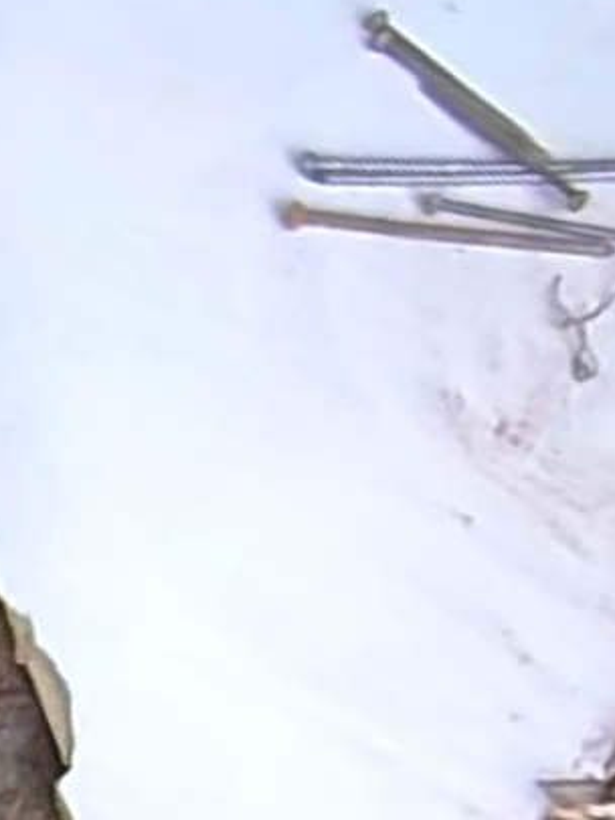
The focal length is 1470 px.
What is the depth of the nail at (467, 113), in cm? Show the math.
Opposite edges: (363, 17), (584, 204)
True size ≈ 9.3 cm
Size in the image = √((584 − 363)² + (204 − 17)²) = 289 px
Depth = focal length × true size ÷ size in the image = 1470 × 9.3 ÷ 289 = 47.3 cm
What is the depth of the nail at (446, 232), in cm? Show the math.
Opposite edges: (277, 212), (614, 246)
True size ≈ 10.2 cm
Size in the image = √((614 − 277)² + (246 − 212)²) = 339 px
Depth = focal length × true size ÷ size in the image = 1470 × 10.2 ÷ 339 = 44.2 cm
